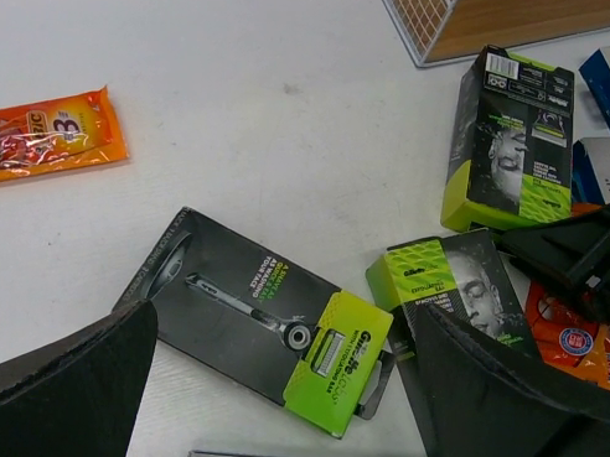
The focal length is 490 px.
the black-and-lime box at (299,341) along-axis offset from fingertips: 9 cm
fingertips to the black-and-lime-green box at (456,273) along approach axis: 15 cm
fingertip-to-black-and-lime-green box at (456,273) lateral offset: 12 cm right
